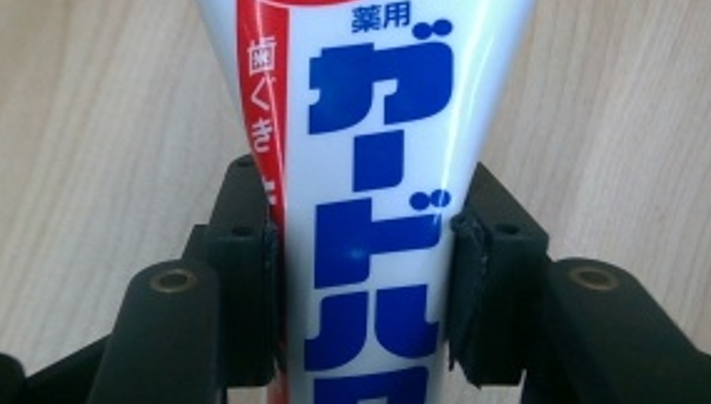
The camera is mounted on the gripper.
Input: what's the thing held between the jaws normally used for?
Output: brushing teeth
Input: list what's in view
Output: toothpaste tube, black gripper jaws, wood-grain surface
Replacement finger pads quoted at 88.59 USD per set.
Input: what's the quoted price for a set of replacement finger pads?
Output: The finger pads are quoted at 88.59 USD per set.
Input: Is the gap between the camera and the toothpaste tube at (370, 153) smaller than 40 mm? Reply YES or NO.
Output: NO
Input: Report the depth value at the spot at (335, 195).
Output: 84 mm
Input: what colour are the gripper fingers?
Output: black
